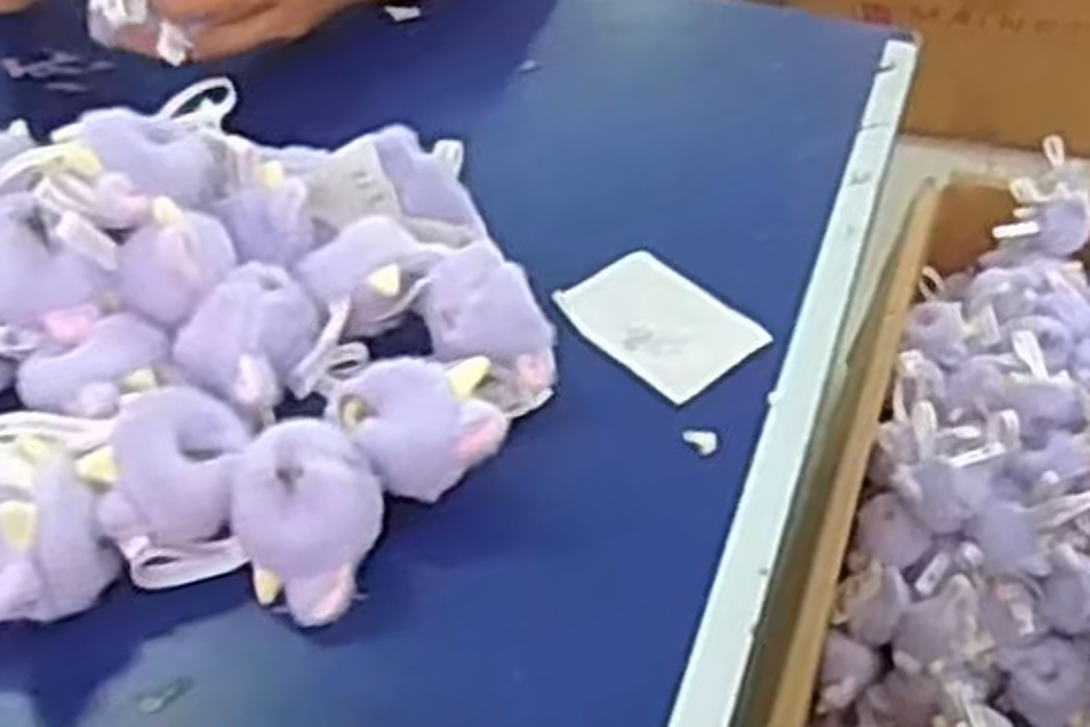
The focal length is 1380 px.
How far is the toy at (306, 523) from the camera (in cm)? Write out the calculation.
Edge pixels: (306, 418), (306, 628)
Physical span: about 7.5 cm
Span in the image = 628 - 418 = 210 px
Distance = focal length * physical span / span in the image = 1380 * 7.5 / 210 = 49.3 cm
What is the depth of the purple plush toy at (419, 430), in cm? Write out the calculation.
Edge pixels: (365, 366), (459, 482)
Physical span: about 5.7 cm
Span in the image = sqrt((459 - 365)^2 + (482 - 366)^2) = 149 px
Distance = focal length * physical span / span in the image = 1380 * 5.7 / 149 = 52.8 cm
